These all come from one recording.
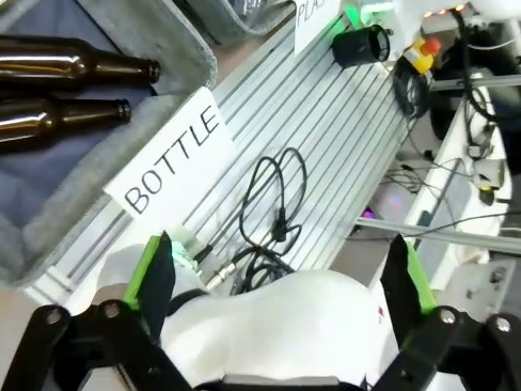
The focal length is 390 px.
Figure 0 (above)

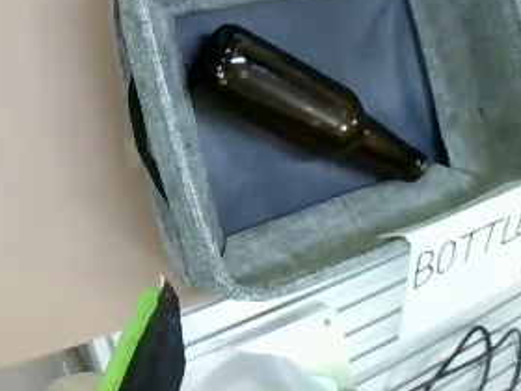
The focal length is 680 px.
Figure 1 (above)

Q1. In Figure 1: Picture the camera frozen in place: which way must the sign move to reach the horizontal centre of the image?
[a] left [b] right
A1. a

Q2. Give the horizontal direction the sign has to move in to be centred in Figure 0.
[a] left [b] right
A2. b

